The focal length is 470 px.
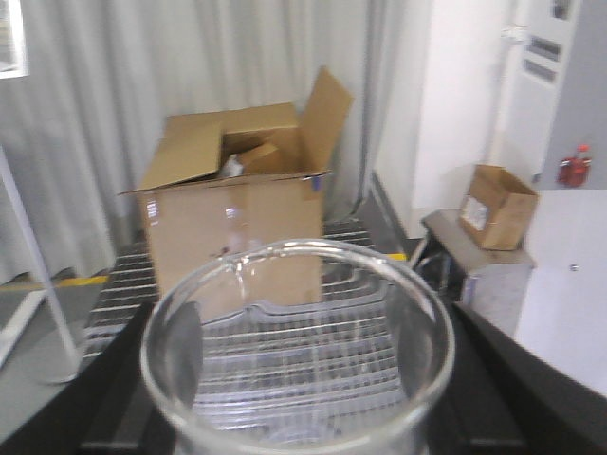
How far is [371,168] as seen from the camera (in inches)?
75.20

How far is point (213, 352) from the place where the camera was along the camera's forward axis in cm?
12.5

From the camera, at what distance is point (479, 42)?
5.219 feet

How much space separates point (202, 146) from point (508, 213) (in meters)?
0.942

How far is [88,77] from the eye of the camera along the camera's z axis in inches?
65.02

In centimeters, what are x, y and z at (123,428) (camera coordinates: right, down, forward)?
(-3.0, 3.7, 8.0)

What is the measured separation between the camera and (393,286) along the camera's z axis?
12.4 centimetres

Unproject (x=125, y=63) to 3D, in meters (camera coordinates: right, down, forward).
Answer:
(-0.638, -0.531, 1.695)

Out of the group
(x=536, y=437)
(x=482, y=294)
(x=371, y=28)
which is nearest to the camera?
(x=536, y=437)

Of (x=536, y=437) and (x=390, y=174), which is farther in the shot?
(x=390, y=174)

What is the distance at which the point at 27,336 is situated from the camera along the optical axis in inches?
68.03

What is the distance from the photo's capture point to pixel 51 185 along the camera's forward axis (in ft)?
5.894

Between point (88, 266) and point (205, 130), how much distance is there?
865 mm

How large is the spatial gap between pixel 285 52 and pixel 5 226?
1.291 metres

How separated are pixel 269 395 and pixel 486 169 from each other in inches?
60.02

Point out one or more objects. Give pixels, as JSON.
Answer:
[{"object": "beaker", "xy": [302, 250]}]

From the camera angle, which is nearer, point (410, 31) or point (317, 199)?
point (317, 199)

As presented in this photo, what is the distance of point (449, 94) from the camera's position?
1681mm
